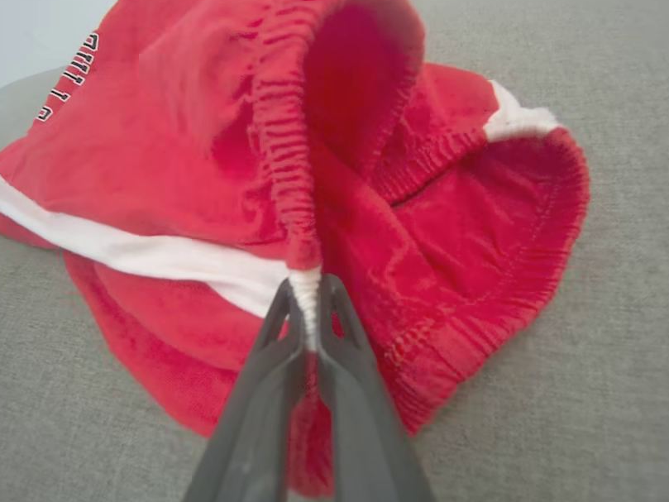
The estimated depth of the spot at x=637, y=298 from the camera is 114 mm.
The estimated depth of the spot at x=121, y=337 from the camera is 150 mm.
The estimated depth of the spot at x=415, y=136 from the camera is 145 mm.
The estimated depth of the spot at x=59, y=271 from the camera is 179 mm.
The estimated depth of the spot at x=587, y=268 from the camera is 124 mm.
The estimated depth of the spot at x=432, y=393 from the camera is 104 mm.
